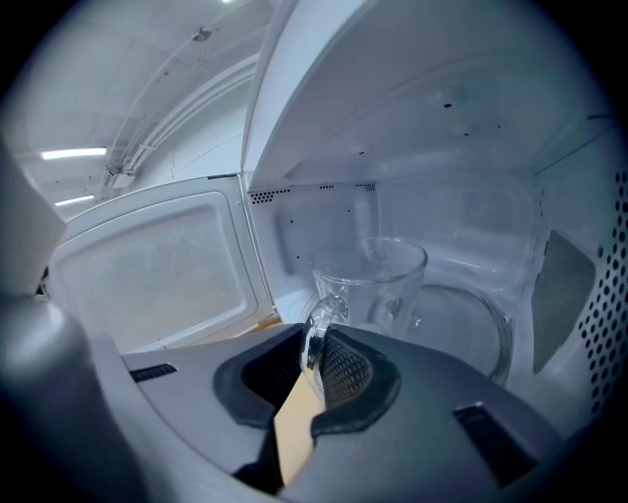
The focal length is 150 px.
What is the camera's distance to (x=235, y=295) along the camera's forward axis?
208mm

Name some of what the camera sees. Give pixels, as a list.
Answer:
- glass turntable [472,323]
- clear glass cup [378,279]

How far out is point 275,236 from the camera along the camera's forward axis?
0.23m

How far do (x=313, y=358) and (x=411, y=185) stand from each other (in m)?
0.30

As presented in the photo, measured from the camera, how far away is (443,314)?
0.14 m

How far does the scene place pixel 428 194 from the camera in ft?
0.70

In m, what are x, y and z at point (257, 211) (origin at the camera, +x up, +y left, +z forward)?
(0.050, 0.077, 0.203)

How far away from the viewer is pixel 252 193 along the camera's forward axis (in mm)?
191

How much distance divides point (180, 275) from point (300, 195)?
20.9cm

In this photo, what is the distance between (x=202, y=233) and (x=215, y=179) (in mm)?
73

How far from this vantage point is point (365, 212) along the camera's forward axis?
11.72 inches

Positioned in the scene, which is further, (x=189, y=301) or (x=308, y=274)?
(x=308, y=274)

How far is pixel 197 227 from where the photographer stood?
16.4cm

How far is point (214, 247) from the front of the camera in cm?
18.1

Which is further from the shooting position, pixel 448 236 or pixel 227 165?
pixel 227 165

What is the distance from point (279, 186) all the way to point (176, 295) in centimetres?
20.7

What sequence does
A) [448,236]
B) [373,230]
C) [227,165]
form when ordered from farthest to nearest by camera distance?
[227,165]
[373,230]
[448,236]

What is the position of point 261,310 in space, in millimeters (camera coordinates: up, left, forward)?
(-111, 86, 238)
